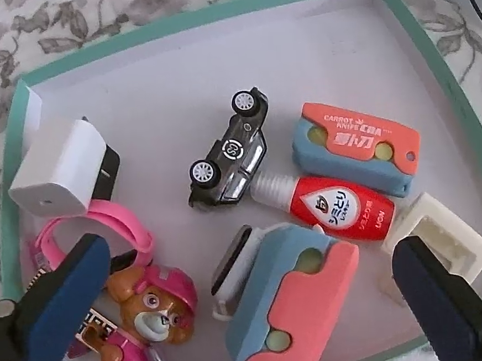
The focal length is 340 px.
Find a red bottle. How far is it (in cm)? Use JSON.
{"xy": [347, 210], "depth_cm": 15.9}
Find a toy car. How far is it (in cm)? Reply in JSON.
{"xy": [219, 178], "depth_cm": 16.3}
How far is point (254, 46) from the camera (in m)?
0.237
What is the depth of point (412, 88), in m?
0.208
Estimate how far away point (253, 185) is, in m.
0.176
